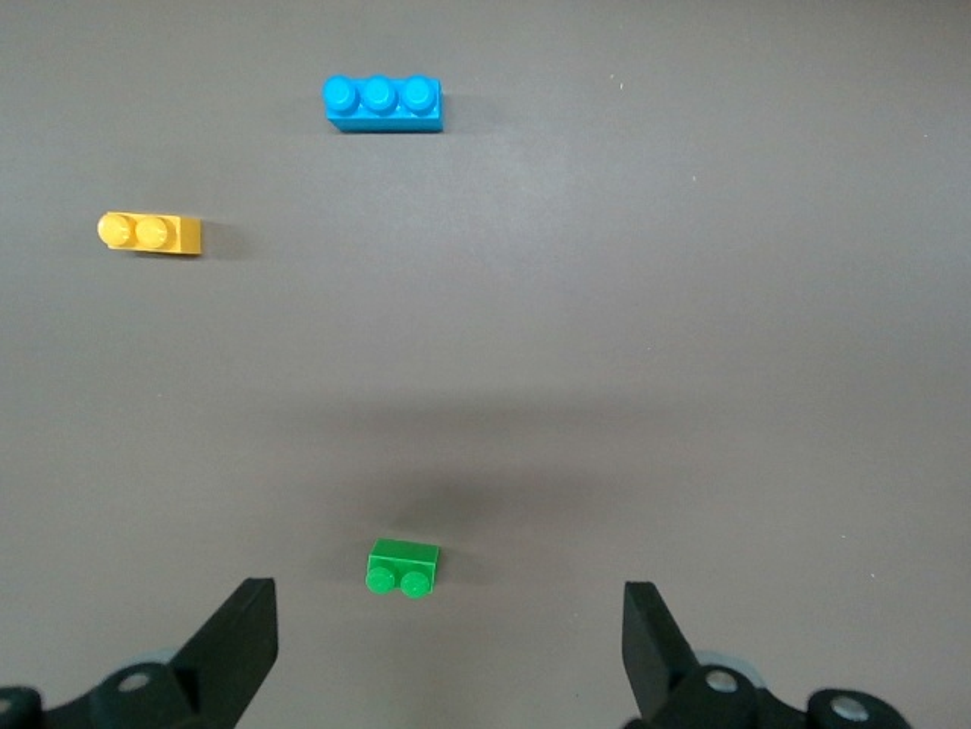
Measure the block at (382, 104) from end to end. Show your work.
True span ≈ 9.4 cm
Edges: (325, 104), (442, 104)
Span in the image = 442 - 325 = 117 px
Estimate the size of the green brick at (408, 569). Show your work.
True span ≈ 6.1 cm
Edges: (367, 563), (434, 573)
Span in the image = √((434 - 367)² + (573 - 563)²) = 68 px
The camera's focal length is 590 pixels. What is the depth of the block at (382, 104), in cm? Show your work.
Distance from the camera = focal length · true span / span in the image = 590 · 9.4 / 117 = 47.4 cm
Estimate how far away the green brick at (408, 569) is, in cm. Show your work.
Distance from the camera = focal length · true span / span in the image = 590 · 6.1 / 68 = 52.9 cm
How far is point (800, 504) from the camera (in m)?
0.576
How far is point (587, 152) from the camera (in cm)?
52.4
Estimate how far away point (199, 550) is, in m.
0.584
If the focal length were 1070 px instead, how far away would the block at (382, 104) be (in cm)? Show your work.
Distance from the camera = focal length · true span / span in the image = 1070 · 9.4 / 117 = 86.0 cm
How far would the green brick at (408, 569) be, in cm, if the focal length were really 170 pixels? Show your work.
Distance from the camera = focal length · true span / span in the image = 170 · 6.1 / 68 = 15.2 cm
